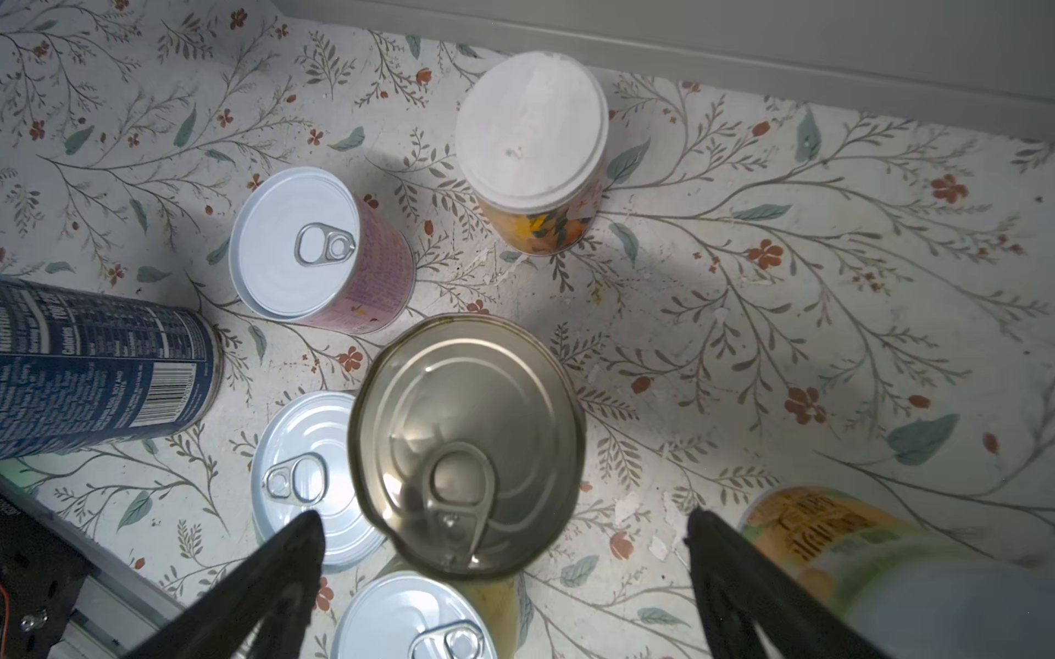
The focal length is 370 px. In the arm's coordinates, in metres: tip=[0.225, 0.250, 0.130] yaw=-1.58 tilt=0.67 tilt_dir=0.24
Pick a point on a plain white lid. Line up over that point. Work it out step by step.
Plain white lid: at (533, 117)
Going straight down, the gripper lands at: (513, 515)
Offset right in the image ~ 0.006 m
Offset up in the image ~ 0.139 m
Image right, in the arm's axes = (cos(yaw), sin(yaw)) = (cos(-1.58), sin(-1.58)) = (-0.009, -1.000)
Image up, in the arm's axes = (-sin(yaw), cos(yaw)) = (1.000, -0.009)
Move = offset right * image right + offset up * image up = 0.006 * (-0.009, -1.000) + 0.139 * (1.000, -0.009) = (0.139, -0.007) m
New position = tip + move = (0.225, 0.250) + (0.139, -0.007) = (0.364, 0.243) m
Length of the move = sqrt(0.139**2 + (-0.007)**2) = 0.139 m
Lined up already (within 0.02 m)? 0.139 >= 0.02, so no
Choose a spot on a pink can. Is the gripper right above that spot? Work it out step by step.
Pink can: at (320, 259)
Going straight down, the gripper lands at: (513, 515)
Offset right in the image ~ -0.102 m
Offset up in the image ~ 0.094 m
Image right, in the arm's axes = (cos(yaw), sin(yaw)) = (cos(-1.58), sin(-1.58)) = (-0.009, -1.000)
Image up, in the arm's axes = (-sin(yaw), cos(yaw)) = (1.000, -0.009)
Move = offset right * image right + offset up * image up = -0.102 * (-0.009, -1.000) + 0.094 * (1.000, -0.009) = (0.095, 0.101) m
New position = tip + move = (0.225, 0.250) + (0.095, 0.101) = (0.320, 0.351) m
Length of the move = sqrt(0.095**2 + 0.101**2) = 0.139 m
Lined up (within 0.02 m)? 0.139 >= 0.02, so no
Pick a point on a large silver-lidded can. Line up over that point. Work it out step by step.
Large silver-lidded can: at (467, 429)
Going straight down, the gripper lands at: (513, 515)
Offset right in the image ~ -0.013 m
Offset up in the image ~ 0.023 m
Image right, in the arm's axes = (cos(yaw), sin(yaw)) = (cos(-1.58), sin(-1.58)) = (-0.009, -1.000)
Image up, in the arm's axes = (-sin(yaw), cos(yaw)) = (1.000, -0.009)
Move = offset right * image right + offset up * image up = -0.013 * (-0.009, -1.000) + 0.023 * (1.000, -0.009) = (0.023, 0.013) m
New position = tip + move = (0.225, 0.250) + (0.023, 0.013) = (0.248, 0.263) m
Length of the move = sqrt(0.023**2 + 0.013**2) = 0.026 m
Lined up already (within 0.02 m)? 0.026 >= 0.02, so no
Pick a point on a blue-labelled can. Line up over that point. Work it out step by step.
Blue-labelled can: at (107, 364)
Going straight down, the gripper lands at: (513, 515)
Offset right in the image ~ -0.220 m
Offset up in the image ~ 0.048 m
Image right, in the arm's axes = (cos(yaw), sin(yaw)) = (cos(-1.58), sin(-1.58)) = (-0.009, -1.000)
Image up, in the arm's axes = (-sin(yaw), cos(yaw)) = (1.000, -0.009)
Move = offset right * image right + offset up * image up = -0.220 * (-0.009, -1.000) + 0.048 * (1.000, -0.009) = (0.050, 0.220) m
New position = tip + move = (0.225, 0.250) + (0.050, 0.220) = (0.275, 0.470) m
Length of the move = sqrt(0.050**2 + 0.220**2) = 0.226 m
Lined up already (within 0.02 m)? 0.226 >= 0.02, so no
